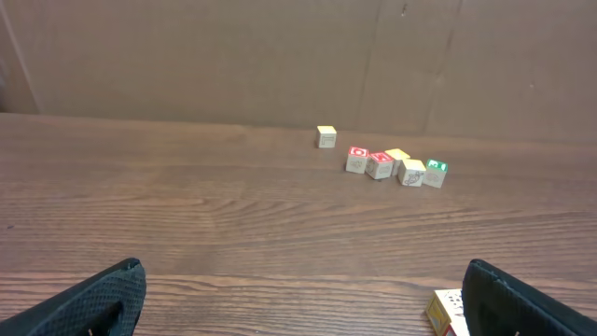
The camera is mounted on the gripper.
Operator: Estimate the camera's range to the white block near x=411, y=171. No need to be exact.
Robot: 18 in
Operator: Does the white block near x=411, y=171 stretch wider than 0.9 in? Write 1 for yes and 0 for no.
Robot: 1
